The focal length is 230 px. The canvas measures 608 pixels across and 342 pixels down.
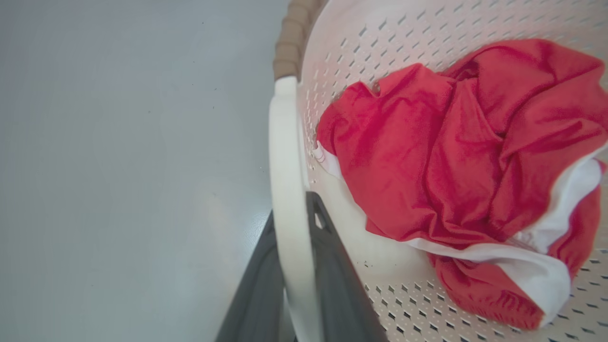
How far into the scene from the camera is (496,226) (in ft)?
0.54

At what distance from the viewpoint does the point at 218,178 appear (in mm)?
345

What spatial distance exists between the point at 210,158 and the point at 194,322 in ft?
0.82

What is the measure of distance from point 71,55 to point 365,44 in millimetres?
521

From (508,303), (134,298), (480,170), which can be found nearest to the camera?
(508,303)

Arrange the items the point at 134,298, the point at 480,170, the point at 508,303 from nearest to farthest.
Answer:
the point at 508,303, the point at 480,170, the point at 134,298

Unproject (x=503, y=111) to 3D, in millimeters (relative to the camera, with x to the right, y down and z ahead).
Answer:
(152, -40, 170)

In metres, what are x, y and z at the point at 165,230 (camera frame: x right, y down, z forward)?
(-0.221, 0.108, 0.373)

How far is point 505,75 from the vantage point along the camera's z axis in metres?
0.17

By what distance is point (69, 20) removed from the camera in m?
0.39

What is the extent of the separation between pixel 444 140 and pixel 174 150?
383mm

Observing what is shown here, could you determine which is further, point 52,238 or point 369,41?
point 52,238

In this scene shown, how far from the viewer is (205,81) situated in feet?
1.28

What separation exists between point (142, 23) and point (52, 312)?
1.709 ft

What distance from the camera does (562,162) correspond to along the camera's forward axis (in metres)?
0.14

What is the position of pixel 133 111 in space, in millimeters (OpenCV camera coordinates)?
(-288, -89, 391)

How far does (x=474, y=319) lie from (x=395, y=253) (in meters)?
0.07

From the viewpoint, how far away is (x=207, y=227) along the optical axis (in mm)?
357

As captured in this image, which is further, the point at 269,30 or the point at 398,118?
the point at 269,30

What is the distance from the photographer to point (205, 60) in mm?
398

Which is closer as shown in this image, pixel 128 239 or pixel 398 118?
pixel 398 118

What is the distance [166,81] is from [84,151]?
0.18 metres

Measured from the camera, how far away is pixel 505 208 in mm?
162
